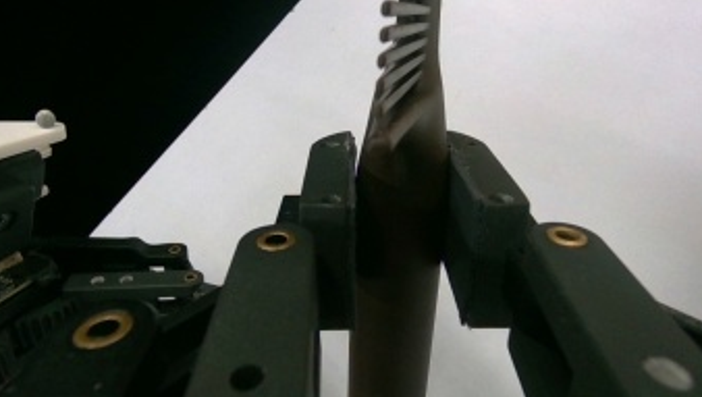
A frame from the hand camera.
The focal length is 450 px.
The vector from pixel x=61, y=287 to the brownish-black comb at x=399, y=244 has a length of 13.9cm.
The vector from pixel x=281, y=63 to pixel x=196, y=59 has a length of 62.0cm.
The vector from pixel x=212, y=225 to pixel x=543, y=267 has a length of 28.6cm.
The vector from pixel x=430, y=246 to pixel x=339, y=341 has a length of 14.9cm.
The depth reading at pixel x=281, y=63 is 38.4cm.
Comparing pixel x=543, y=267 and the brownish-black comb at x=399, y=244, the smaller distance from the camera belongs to pixel x=543, y=267.
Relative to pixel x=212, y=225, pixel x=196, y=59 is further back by 59.7cm.
